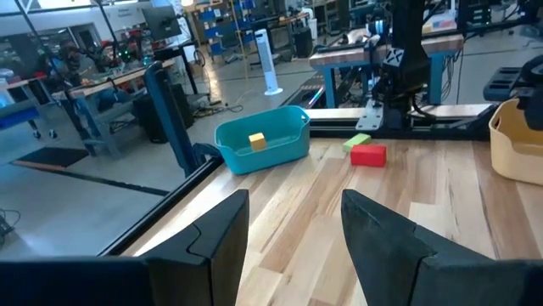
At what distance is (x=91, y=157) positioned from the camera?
11.612 ft

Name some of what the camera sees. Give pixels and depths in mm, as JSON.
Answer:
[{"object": "teal bin", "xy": [261, 140], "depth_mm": 584}]

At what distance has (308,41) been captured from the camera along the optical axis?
533.6cm

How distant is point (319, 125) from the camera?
0.724 m

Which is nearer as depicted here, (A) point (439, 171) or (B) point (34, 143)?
(A) point (439, 171)

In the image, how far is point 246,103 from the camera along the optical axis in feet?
13.372

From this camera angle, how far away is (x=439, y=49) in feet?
4.384

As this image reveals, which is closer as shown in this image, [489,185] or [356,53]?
[489,185]

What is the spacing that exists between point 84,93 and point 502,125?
11.957 feet

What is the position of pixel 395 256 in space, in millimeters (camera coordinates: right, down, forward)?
(31, 25, 69)

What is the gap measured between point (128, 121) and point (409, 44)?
396.3 centimetres

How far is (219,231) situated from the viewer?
70 mm

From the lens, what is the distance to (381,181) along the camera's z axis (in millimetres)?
470

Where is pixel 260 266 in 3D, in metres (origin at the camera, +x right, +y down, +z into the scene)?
(-0.018, 0.149, 0.368)

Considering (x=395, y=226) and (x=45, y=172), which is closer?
(x=395, y=226)

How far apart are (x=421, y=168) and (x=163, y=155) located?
9.845 feet

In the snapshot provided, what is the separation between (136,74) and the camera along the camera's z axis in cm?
330.9

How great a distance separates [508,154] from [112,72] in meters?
3.950
